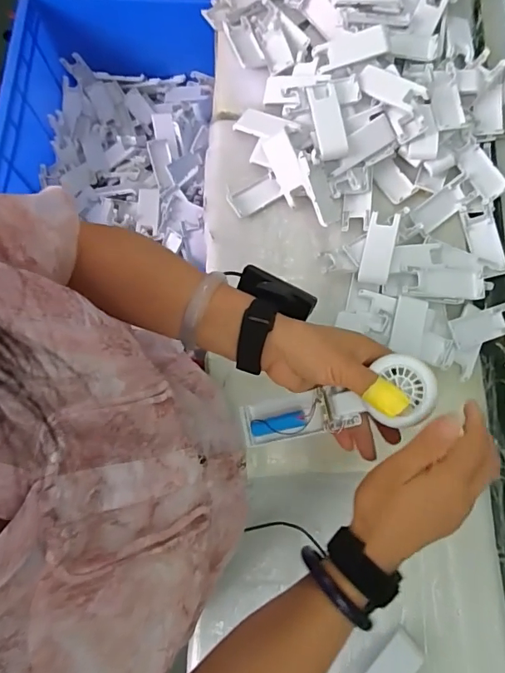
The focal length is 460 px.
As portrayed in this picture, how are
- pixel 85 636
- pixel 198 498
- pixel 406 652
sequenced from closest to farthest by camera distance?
pixel 85 636
pixel 198 498
pixel 406 652

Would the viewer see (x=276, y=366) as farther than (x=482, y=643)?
No

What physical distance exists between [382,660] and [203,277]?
46.6 centimetres

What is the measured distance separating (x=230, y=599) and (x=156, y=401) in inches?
13.54

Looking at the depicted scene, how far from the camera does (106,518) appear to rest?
0.281 meters

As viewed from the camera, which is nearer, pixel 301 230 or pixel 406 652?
pixel 406 652

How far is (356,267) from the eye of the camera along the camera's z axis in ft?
2.013

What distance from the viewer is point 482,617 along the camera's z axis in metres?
0.532

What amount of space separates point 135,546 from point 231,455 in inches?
7.33

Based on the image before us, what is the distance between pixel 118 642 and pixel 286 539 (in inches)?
13.74

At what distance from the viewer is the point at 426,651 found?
521mm

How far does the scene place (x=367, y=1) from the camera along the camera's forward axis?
2.181 feet

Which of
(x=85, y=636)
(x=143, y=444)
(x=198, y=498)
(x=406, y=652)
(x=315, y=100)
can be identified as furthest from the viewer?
(x=315, y=100)

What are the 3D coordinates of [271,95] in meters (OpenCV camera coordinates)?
(0.027, -0.346, 0.667)

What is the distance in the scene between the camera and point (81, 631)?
0.248m

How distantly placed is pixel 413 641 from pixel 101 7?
1070 mm

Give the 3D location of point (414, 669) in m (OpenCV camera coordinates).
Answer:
(0.179, 0.366, 0.511)

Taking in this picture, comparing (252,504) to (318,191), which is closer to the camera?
(252,504)

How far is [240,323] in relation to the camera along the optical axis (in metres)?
0.386

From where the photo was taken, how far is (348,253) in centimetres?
62.5

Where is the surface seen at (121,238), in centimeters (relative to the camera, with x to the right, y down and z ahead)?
(-11.2, -8.5, 39.9)

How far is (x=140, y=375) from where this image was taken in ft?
1.133

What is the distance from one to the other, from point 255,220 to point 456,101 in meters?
0.318
